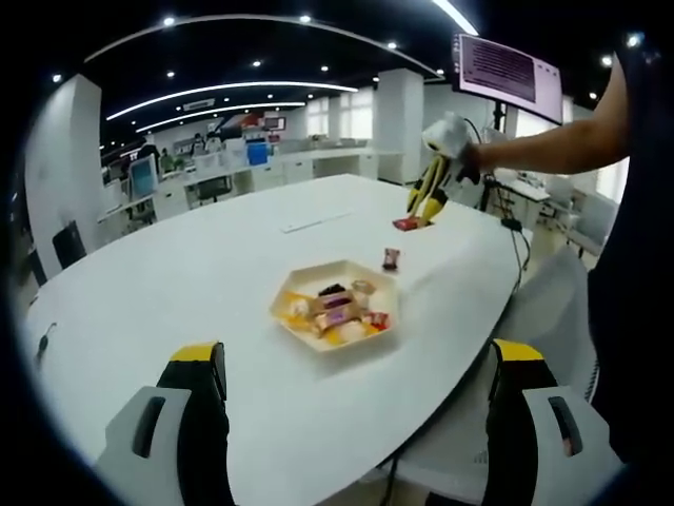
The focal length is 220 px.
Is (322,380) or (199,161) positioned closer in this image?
(322,380)

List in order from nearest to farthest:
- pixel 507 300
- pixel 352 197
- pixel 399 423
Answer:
1. pixel 399 423
2. pixel 507 300
3. pixel 352 197

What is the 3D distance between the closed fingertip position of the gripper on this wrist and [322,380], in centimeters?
18.4

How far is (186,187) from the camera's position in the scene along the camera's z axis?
1.88 m

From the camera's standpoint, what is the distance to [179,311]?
0.34 metres

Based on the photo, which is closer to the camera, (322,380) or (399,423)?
(399,423)

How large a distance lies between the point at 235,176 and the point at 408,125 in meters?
3.40

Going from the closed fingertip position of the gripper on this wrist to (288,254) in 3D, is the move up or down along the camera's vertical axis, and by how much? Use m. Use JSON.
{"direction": "up", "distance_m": 0.041}

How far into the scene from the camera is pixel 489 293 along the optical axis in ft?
1.33

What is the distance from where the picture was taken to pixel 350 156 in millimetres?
3288

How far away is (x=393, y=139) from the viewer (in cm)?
421.1

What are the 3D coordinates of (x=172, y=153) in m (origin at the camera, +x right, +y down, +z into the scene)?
(-5.453, -2.940, 4.580)

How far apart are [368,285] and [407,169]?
4.49m

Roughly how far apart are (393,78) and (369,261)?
189.48 inches

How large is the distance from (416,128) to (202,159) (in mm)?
4085

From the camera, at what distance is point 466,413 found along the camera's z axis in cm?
20.2

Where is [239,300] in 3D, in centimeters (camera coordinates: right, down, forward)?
(-21.9, 9.7, 38.5)

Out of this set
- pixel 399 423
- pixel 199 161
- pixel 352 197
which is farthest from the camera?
pixel 199 161

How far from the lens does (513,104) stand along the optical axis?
63.3 centimetres

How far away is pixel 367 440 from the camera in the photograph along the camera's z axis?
0.18 m

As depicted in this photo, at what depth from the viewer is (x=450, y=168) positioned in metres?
0.36

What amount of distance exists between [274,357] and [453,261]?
1.481 feet

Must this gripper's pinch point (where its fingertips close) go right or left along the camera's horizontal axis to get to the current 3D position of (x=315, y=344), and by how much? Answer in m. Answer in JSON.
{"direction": "left", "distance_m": 0.051}

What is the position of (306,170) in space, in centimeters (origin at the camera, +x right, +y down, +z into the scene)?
(-58.2, -103.0, 268.6)

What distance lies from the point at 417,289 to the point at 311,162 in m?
2.65

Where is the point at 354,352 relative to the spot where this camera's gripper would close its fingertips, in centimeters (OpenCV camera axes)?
(0.5, 9.8, 17.6)

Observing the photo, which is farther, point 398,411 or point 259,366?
point 259,366
